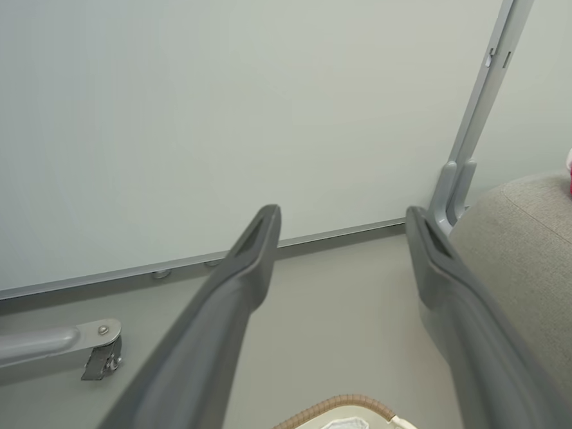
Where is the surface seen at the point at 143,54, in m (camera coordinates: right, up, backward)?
(-0.184, 0.210, -0.427)

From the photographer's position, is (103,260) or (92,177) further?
(103,260)

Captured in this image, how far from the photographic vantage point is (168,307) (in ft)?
2.166

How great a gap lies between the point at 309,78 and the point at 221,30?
5.94 inches

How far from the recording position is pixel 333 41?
1.576 feet

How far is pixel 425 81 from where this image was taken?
572mm

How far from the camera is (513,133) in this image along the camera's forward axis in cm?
73.7

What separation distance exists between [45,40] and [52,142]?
0.133 m

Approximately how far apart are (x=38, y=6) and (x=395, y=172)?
25.11 inches

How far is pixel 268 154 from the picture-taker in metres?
0.570

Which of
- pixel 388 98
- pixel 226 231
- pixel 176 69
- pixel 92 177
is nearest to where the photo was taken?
pixel 176 69

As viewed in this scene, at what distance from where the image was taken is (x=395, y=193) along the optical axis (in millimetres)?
733

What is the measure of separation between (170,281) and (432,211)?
0.647 meters

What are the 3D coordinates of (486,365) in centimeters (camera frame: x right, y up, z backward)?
(3.9, -2.9, -5.6)

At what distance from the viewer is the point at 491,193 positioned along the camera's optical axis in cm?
47.1

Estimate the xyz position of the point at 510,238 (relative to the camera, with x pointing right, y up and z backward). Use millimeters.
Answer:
(322, -36, -406)

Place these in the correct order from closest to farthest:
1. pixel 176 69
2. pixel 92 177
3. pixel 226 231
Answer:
1. pixel 176 69
2. pixel 92 177
3. pixel 226 231

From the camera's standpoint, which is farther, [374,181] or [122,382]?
[374,181]

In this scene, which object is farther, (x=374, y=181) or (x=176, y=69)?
(x=374, y=181)

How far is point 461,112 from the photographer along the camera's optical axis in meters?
0.645

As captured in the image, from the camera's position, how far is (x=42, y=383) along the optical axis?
21.30 inches

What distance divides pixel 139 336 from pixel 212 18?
0.539 metres

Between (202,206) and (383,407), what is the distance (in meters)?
0.427
